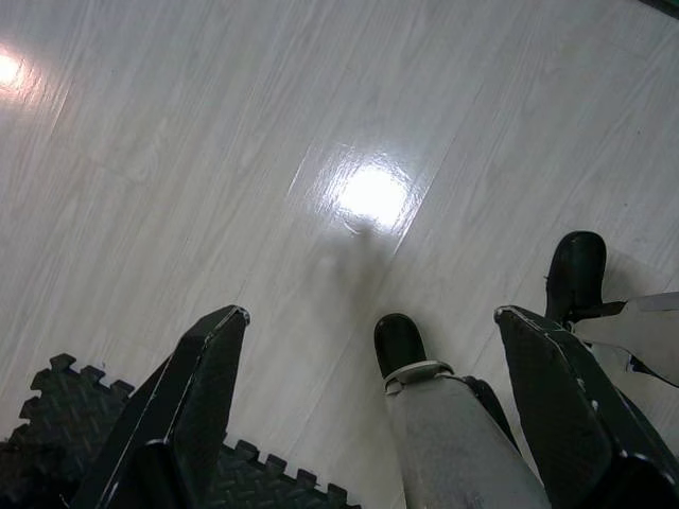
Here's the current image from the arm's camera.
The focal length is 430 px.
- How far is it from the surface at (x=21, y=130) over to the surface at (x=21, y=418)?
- ~47cm.
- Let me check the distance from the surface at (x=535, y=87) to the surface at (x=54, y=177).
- ~77cm.
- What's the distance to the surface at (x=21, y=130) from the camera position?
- ~71cm.
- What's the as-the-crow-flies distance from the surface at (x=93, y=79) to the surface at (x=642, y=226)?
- ~87cm.
